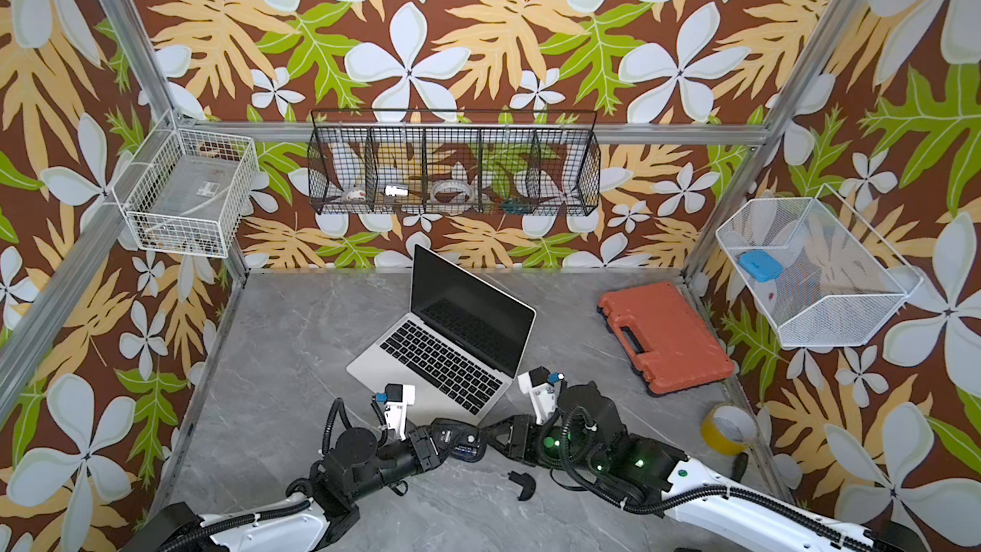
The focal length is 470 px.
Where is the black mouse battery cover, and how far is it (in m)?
(526, 481), 0.882 m
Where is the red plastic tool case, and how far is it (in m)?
(665, 346), 1.015 m
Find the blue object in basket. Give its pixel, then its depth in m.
(762, 266), 0.870 m
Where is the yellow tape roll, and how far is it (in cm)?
(727, 429), 95.1 cm
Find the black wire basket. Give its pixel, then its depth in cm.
(372, 162), 97.9 cm
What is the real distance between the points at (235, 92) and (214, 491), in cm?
75.8
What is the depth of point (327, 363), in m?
1.05
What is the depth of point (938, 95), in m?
0.63
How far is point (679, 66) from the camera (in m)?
0.86
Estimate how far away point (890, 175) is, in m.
0.70
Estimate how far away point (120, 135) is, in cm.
80.4
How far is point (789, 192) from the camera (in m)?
0.91
